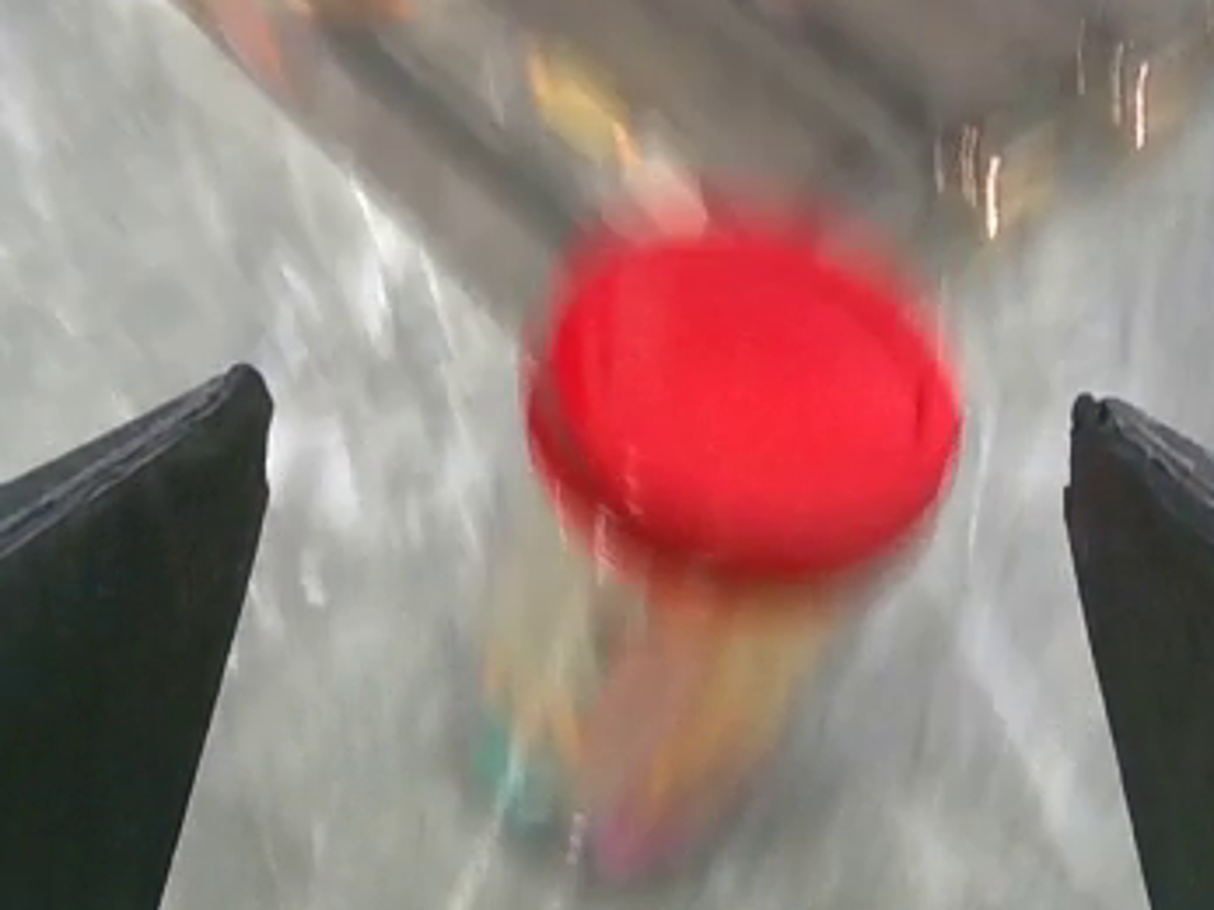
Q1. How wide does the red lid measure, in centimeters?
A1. About 6.2 centimetres.

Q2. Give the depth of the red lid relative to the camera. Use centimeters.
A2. About 19.1 centimetres.

